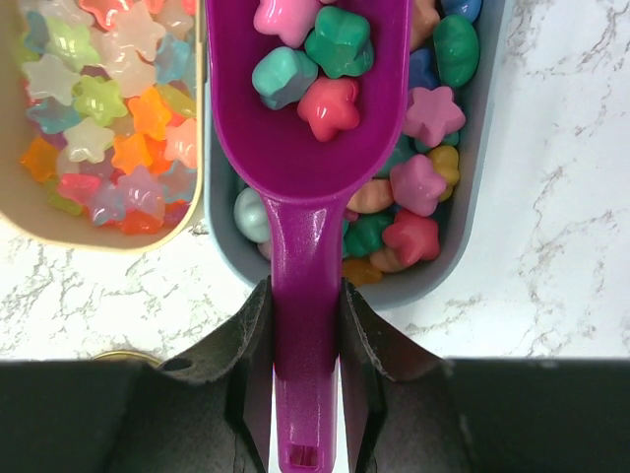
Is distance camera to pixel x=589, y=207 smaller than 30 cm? Yes.
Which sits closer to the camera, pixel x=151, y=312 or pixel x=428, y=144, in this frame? pixel x=428, y=144
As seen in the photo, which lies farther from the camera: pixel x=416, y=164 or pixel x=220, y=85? pixel x=416, y=164
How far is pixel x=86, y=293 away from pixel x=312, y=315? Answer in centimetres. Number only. 16.1
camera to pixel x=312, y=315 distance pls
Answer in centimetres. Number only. 12.4
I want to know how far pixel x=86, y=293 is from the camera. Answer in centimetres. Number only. 21.9
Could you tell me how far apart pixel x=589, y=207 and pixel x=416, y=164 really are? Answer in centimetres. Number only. 9.2
